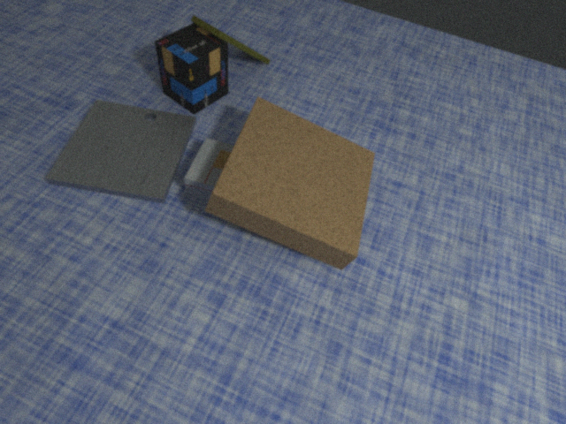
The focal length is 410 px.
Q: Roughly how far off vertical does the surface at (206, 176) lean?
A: Approximately 90°
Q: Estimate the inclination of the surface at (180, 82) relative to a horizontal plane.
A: Approximately 90°
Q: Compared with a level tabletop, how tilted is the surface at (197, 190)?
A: Approximately 90°
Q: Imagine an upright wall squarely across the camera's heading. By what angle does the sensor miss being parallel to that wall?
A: Approximately 54°
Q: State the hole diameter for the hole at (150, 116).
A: Approximately 1.5 cm
